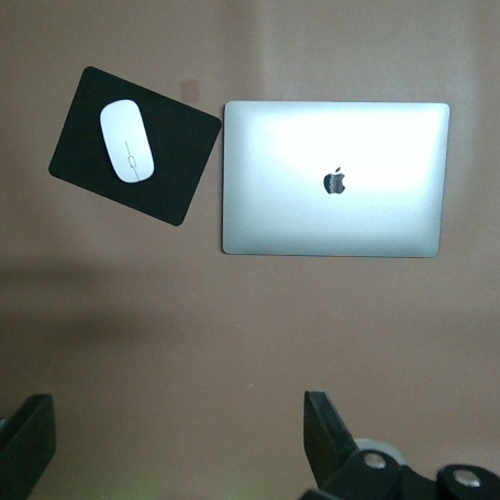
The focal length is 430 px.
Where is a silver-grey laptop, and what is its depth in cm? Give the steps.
Location: (328, 178)
Edges: (224, 177), (443, 180)
Size in the image = sqrt((443 - 224)^2 + (180 - 177)^2) = 219 px
Physical size: about 30.0 cm
Depth = focal length * physical size / size in the image = 430 * 30.0 / 219 = 58.9 cm
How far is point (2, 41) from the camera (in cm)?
58.7
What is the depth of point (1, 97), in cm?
59.8
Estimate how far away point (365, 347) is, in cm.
62.4
